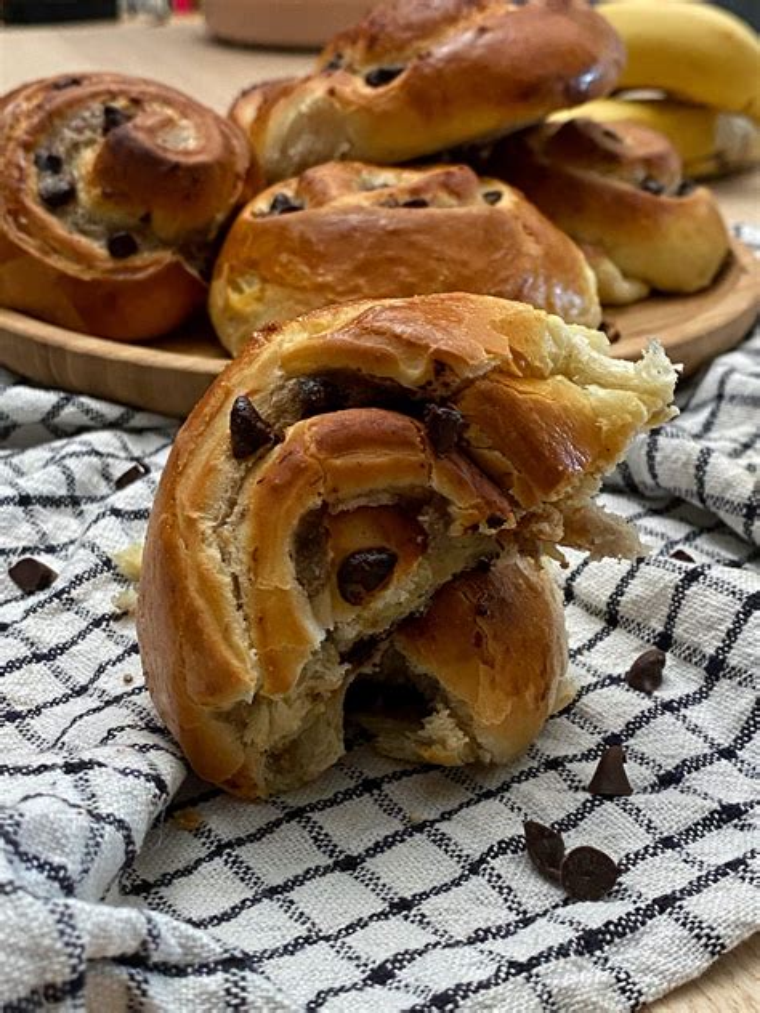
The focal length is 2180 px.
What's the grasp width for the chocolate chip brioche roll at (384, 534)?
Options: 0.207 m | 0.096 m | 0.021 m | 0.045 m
0.096 m
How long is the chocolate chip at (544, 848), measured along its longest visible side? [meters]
0.011 m.
